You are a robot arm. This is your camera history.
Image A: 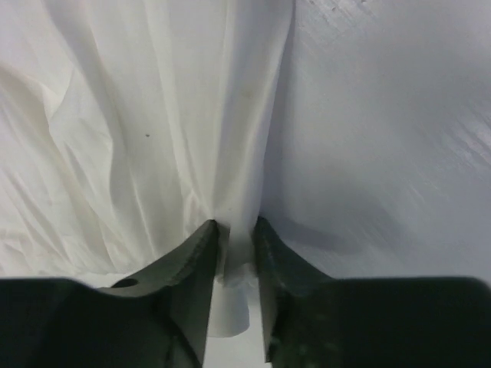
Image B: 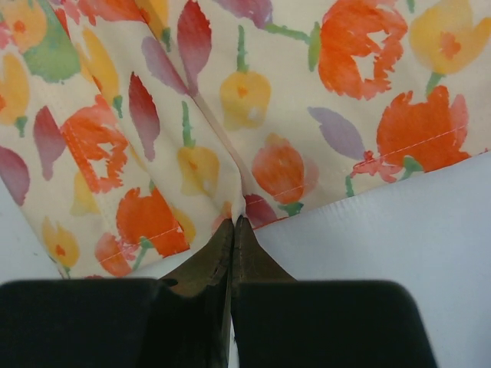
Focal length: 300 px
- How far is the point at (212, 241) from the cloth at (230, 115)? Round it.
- 0.07 m
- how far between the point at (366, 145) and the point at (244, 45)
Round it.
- 0.08 m
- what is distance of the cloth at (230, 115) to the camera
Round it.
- 0.15 m
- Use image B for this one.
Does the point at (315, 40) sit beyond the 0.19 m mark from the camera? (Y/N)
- N
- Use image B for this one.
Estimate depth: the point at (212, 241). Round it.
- 0.11 m
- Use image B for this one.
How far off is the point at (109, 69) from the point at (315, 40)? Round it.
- 0.10 m
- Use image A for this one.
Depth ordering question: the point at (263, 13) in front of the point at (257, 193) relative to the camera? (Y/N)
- Y
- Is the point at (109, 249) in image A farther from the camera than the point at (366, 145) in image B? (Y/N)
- Y
